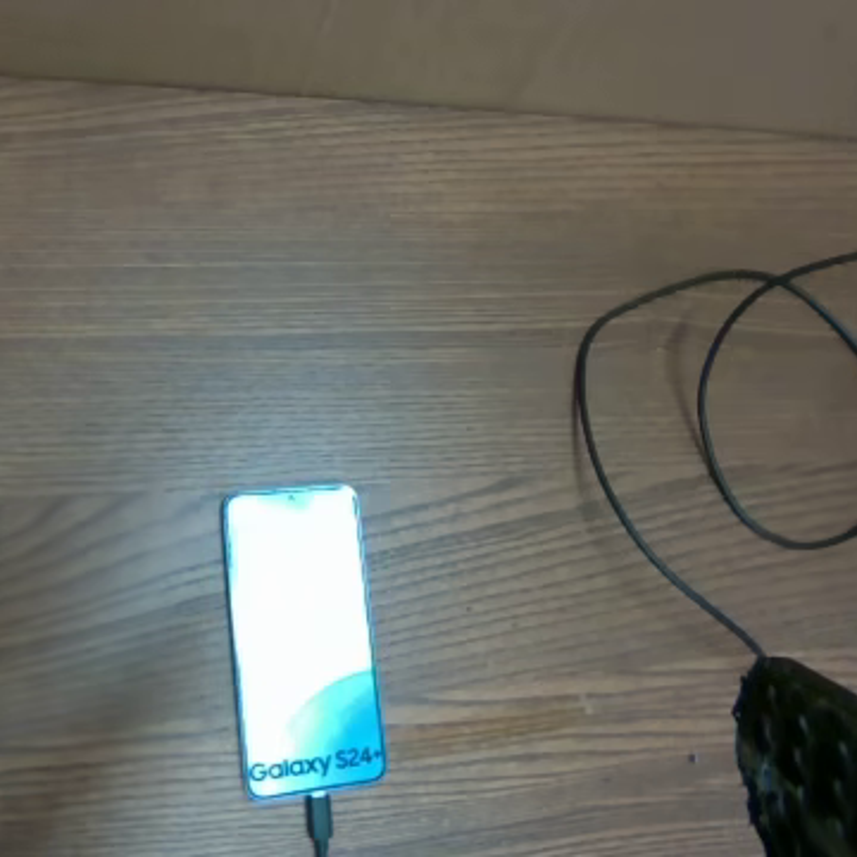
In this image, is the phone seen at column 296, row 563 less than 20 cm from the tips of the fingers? no
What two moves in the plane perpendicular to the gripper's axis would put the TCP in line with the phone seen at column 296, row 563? left 1.1 cm; down 17.8 cm
